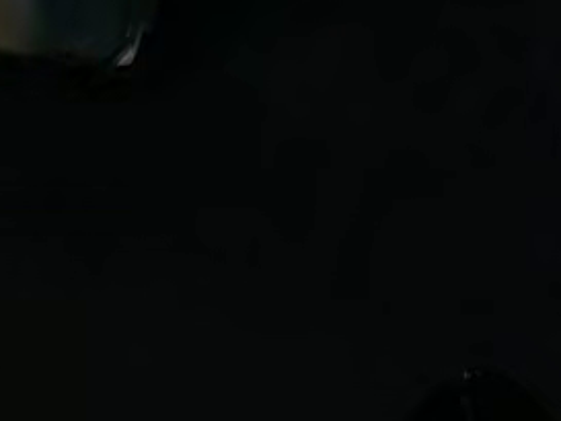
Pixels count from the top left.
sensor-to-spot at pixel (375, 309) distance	563 millimetres
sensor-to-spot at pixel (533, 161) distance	553 millimetres
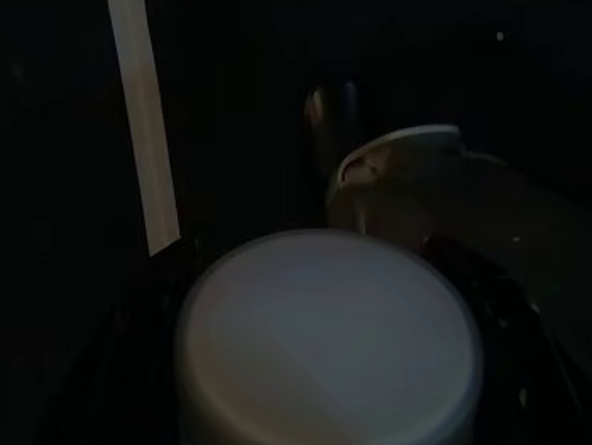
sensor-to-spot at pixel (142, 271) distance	90 millimetres
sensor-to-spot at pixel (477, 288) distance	89 millimetres
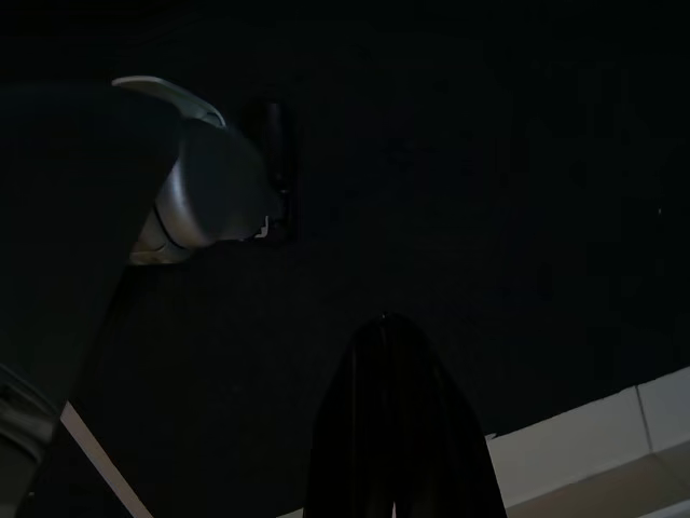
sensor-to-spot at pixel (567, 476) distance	680 millimetres
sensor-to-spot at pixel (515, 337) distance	606 millimetres
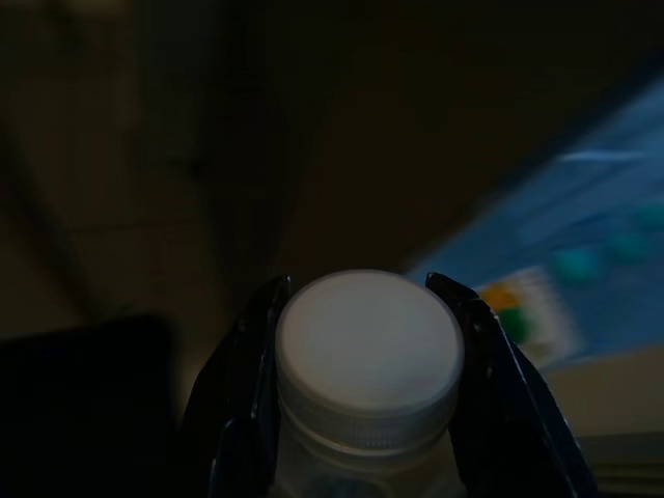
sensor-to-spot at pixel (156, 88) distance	903 millimetres
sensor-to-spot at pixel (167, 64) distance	801 millimetres
